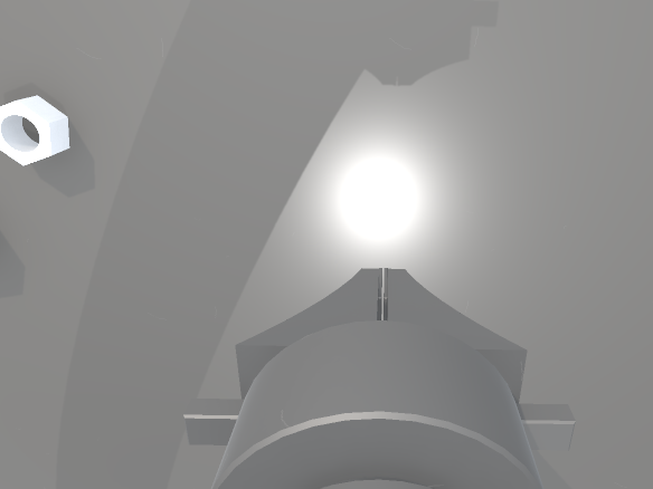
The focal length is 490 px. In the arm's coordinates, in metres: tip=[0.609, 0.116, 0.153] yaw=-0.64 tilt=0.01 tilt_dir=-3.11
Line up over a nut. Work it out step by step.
Nut: at (18, 138)
Where the gripper would land: (387, 169)
Gap right in the picture: about -0.210 m
Gap up in the picture: about 0.016 m
Picture right, in the arm's axes = (cos(yaw), sin(yaw)) = (cos(-0.64), sin(-0.64)) = (0.802, -0.597)
Picture up, in the arm's axes = (-sin(yaw), cos(yaw)) = (0.597, 0.802)
Move = gap right * picture right + gap up * picture up = -0.210 * (0.802, -0.597) + 0.016 * (0.597, 0.802) = (-0.159, 0.138) m
Target = tip + move = (0.609, 0.116) + (-0.159, 0.138) = (0.450, 0.254) m
Length of the move = sqrt((-0.159)^2 + 0.138^2) = 0.211 m
Lined up before the move (within 0.02 m)? 0.211 >= 0.02, so no
